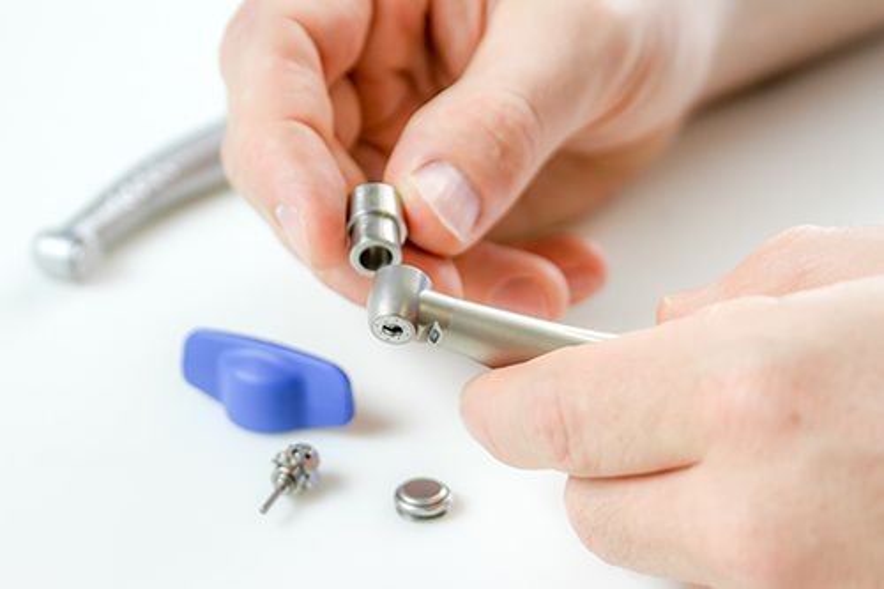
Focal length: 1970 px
Give me the range from the camera to the silver metal cylinder. Answer in a sentence.
Answer: From the lens, the silver metal cylinder is about 15.4 in away.
When you look at this photo, can you tell me which of the two, the round metal cap or pixel (637, 232), is positioned farther away from the camera that took it? Answer in a sentence.
Answer: As for the round metal cap and pixel (637, 232), the farther away is pixel (637, 232).
Who's closer to the camera, pixel (766, 156) or the blue plastic tool? Answer in a sentence.
Answer: Of pixel (766, 156) and the blue plastic tool, the one in front from the camera's view is the blue plastic tool.
For the log: distance between the silver metal cylinder seen at (375, 227) and the round metal cap seen at (423, 499)? Answer in a sentence.
Answer: A string stretched from the silver metal cylinder seen at (375, 227) to the round metal cap seen at (423, 499) would measure 2.2 in.
Looking at this photo, what's the depth of pixel (213, 246)? Answer in a sentence.
Answer: In this image, the depth of pixel (213, 246) is roughly 18.9 in.
I want to know how far pixel (870, 75) is from the camera. Tell me briefly.
Answer: Pixel (870, 75) is at a depth of 20.9 in.
For the log: distance between the blue plastic tool seen at (267, 382) and pixel (637, 232)? Answer in a sentence.
Answer: The real-world distance between the blue plastic tool seen at (267, 382) and pixel (637, 232) is approximately 4.4 in.
